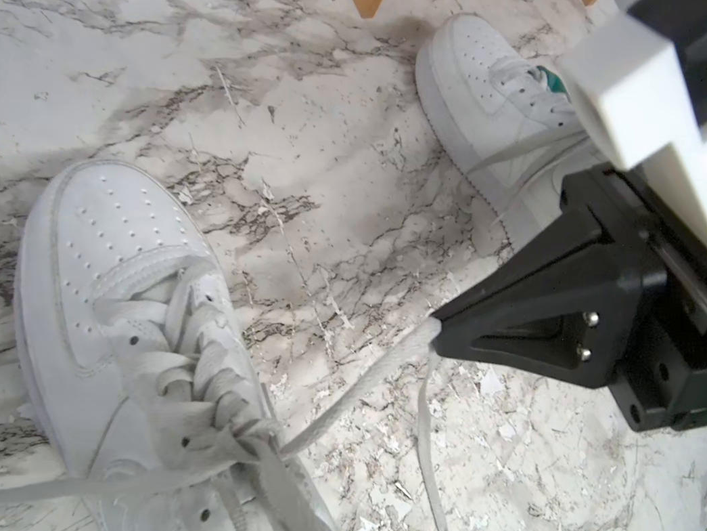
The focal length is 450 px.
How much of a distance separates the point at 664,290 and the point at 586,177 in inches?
2.46

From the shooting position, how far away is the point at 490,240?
40.1 centimetres

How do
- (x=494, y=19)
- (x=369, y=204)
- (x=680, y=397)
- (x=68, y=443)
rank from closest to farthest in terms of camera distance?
1. (x=680, y=397)
2. (x=68, y=443)
3. (x=369, y=204)
4. (x=494, y=19)

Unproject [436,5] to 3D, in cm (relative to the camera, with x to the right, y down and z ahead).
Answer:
(8.1, -23.6, 48.4)

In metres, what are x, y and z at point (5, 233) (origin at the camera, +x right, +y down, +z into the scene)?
(-0.186, -0.015, 0.239)

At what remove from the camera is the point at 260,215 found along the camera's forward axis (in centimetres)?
31.1

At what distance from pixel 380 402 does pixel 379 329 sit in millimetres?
48

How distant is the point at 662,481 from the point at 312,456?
33.0 cm

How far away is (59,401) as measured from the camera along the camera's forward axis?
0.620 feet

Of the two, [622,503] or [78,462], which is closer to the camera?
[78,462]

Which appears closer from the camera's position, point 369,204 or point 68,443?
point 68,443

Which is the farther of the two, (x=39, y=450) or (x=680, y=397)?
(x=39, y=450)

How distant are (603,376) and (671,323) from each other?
0.124ft

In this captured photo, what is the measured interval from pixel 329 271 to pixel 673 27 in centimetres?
22.6

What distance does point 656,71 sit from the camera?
11.9 cm

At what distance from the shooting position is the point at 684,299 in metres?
0.165

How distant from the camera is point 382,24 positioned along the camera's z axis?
437 mm

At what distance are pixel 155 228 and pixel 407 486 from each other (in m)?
0.211

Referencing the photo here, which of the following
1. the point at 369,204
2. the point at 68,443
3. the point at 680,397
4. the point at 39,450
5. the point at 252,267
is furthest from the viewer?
the point at 369,204

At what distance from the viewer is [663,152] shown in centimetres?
14.4

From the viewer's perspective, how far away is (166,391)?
0.173m

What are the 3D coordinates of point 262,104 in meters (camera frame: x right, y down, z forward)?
(-0.067, -0.108, 0.346)

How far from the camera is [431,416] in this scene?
31.3 cm
